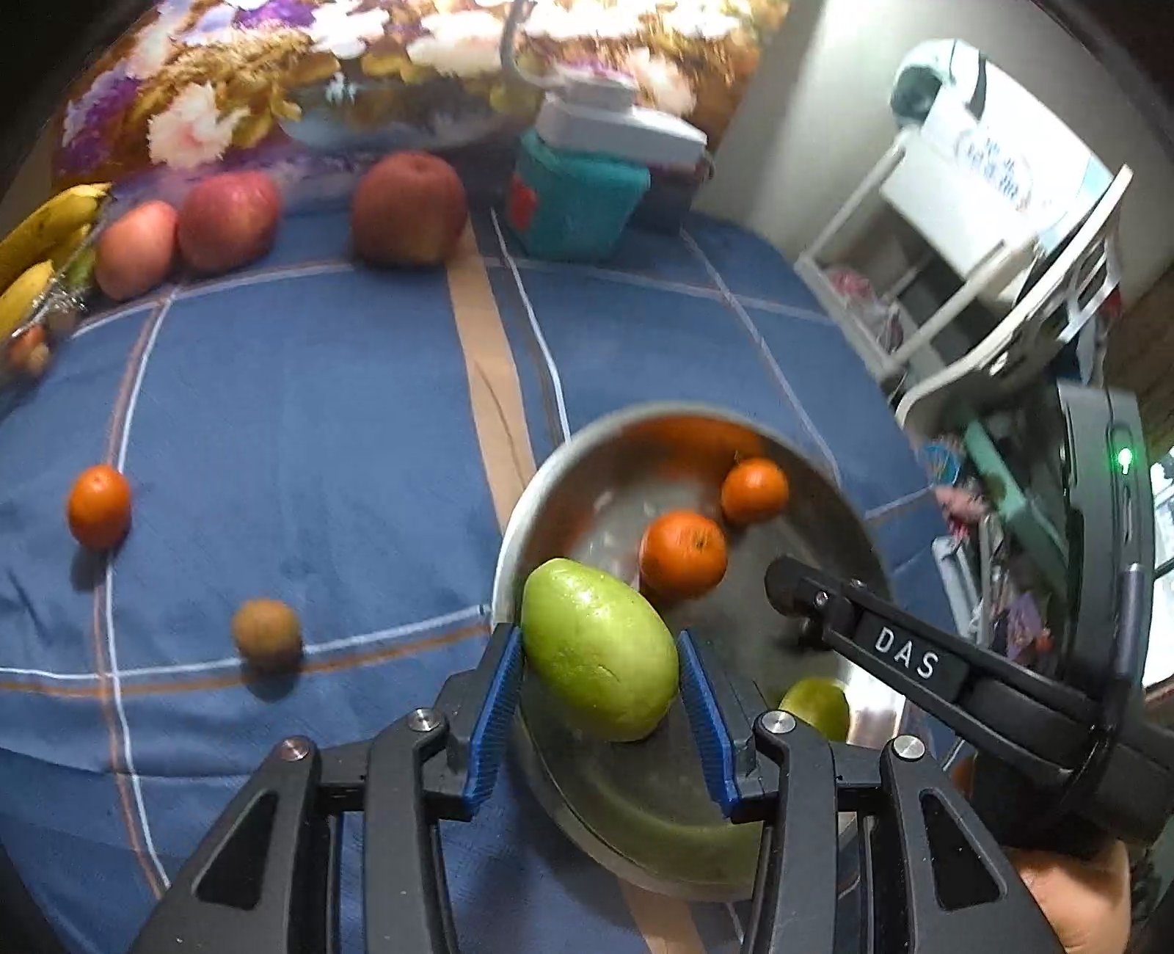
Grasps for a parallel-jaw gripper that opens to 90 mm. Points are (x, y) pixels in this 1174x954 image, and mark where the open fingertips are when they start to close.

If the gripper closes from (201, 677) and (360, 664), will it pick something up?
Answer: No

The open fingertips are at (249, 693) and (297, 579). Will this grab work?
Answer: Yes

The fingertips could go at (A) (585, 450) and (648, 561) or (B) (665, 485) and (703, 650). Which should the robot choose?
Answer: B

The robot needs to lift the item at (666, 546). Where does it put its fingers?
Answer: [[634, 510], [704, 620]]

